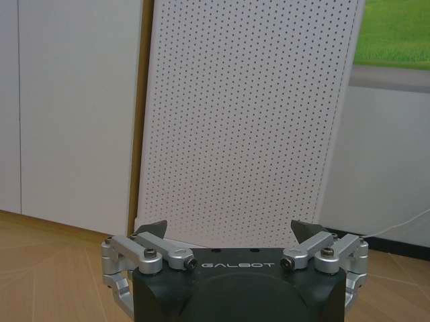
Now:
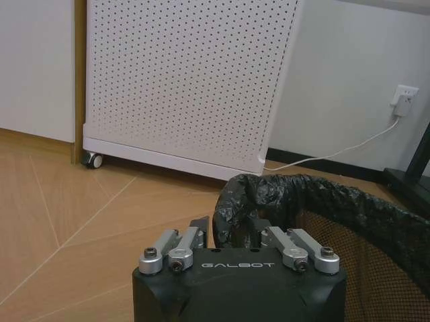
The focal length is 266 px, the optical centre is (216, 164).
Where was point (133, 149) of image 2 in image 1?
[181, 243]
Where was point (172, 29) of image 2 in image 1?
[219, 138]
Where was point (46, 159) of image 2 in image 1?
[99, 251]
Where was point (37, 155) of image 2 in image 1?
[91, 248]
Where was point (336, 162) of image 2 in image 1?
[382, 238]
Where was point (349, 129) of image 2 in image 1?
[392, 205]
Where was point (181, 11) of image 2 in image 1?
[227, 123]
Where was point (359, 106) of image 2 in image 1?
[400, 182]
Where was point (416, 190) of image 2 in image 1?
out of view
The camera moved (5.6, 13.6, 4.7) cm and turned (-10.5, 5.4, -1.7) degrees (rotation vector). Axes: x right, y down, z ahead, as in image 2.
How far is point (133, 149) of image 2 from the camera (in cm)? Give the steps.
In image 1: (181, 243)
Lens distortion: small
With the camera's turn undone = (181, 243) rotated by (10.5, -5.4, 1.7) degrees = (155, 192)
Shift in y = 192 - 149 = 43 px
Pixels from centre = 192 - 164 = 28 px
Depth = (focal length * move down - pixels from centre * move ahead) / shift = (266 * 13.6 - 28 * 4.7) / 43 = (3617.6 - 131.6) / 43 = 3486 / 43 = 81.1 cm
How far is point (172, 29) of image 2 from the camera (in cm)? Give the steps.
In image 1: (219, 138)
Lens distortion: small
With the camera's turn undone = (219, 138) rotated by (10.5, -5.4, 1.7) degrees = (195, 87)
Shift in y = 87 - 29 = 58 px
Pixels from centre = 87 - 164 = -77 px
Depth = (focal length * move down - pixels from centre * move ahead) / shift = (266 * 13.6 - (-77) * 4.7) / 58 = (3617.6 - (-361.9)) / 58 = 3979.5 / 58 = 68.6 cm
